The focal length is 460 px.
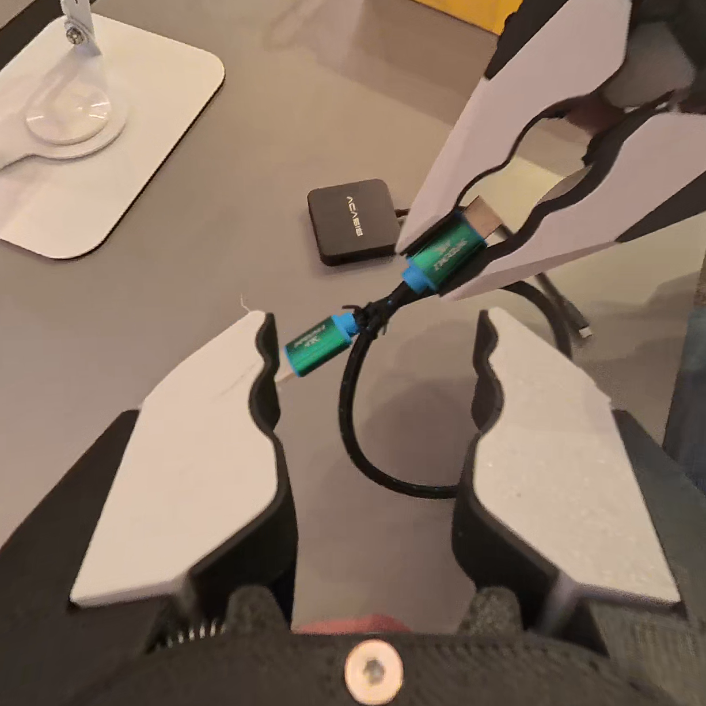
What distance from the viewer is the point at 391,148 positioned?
377mm

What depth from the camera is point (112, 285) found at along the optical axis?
331mm

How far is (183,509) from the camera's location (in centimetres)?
7.2

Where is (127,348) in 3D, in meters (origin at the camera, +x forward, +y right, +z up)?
(0.315, -0.148, 0.004)

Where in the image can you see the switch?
(350, 219)

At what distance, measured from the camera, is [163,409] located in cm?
9.2

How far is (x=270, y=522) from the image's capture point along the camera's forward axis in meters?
0.07

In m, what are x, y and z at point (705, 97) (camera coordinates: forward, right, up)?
(0.135, 0.107, 0.078)

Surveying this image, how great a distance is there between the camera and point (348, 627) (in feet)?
0.83

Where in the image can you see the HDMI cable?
(350, 420)

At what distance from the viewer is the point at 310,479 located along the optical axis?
11.13 inches

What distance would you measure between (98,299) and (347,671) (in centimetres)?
33.5

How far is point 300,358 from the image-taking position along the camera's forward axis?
0.626ft

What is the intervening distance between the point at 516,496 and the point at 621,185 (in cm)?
12.4
